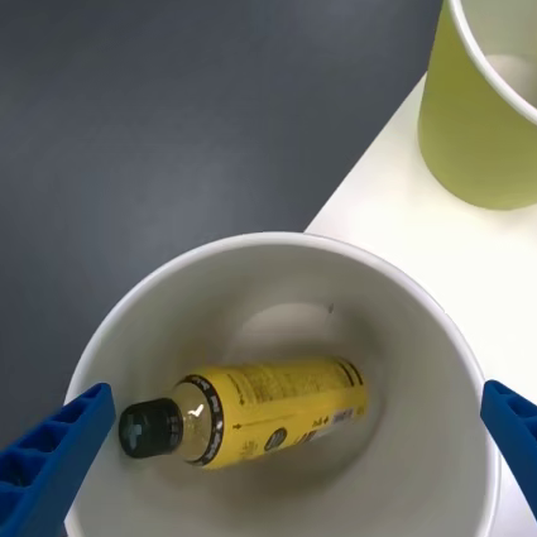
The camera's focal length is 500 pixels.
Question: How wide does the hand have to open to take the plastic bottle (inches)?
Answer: I'd put it at 2.4 in.

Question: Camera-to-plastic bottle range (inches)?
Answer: It's roughly 12.2 in from the lens.

